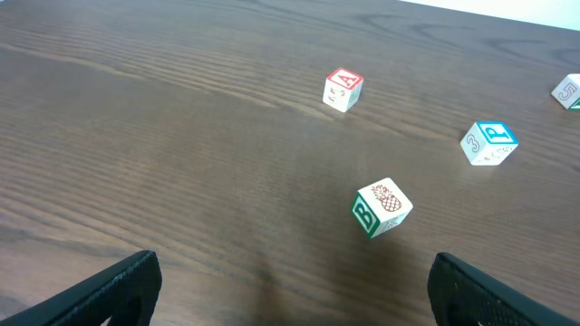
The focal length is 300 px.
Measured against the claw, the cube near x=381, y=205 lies right.
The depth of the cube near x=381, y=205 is 21.1 cm.
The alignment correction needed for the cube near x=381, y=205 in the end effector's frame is 6.5 cm right and 4.8 cm down.
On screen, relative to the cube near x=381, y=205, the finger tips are lower.
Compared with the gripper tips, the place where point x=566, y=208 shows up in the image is higher.
